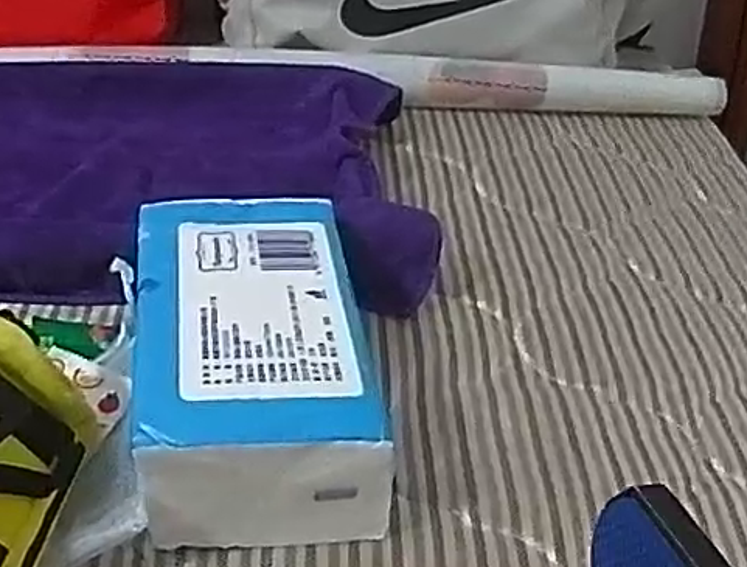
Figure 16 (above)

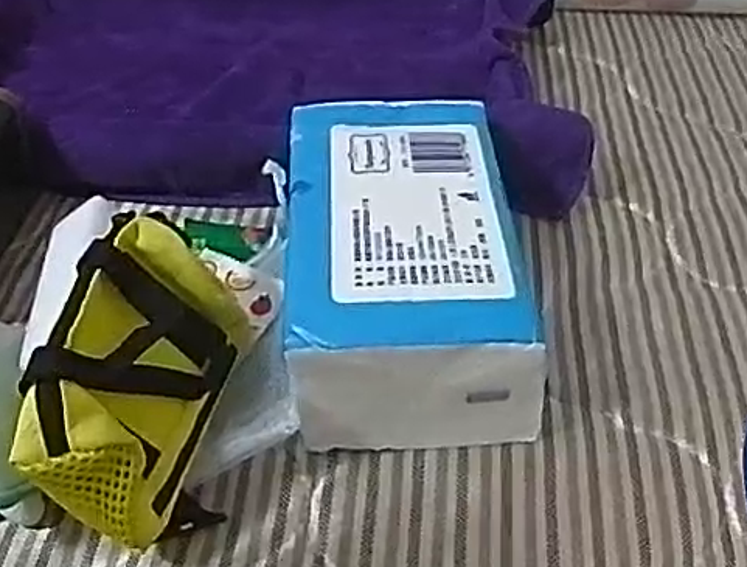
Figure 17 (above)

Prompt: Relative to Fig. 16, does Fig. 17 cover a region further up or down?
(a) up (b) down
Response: (b) down

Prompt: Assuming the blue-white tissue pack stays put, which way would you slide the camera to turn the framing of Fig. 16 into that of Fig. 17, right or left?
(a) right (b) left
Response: (b) left

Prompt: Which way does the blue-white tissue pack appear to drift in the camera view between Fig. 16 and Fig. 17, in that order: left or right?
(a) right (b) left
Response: (a) right

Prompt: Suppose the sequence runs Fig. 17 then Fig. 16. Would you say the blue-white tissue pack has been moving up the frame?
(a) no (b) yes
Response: (a) no

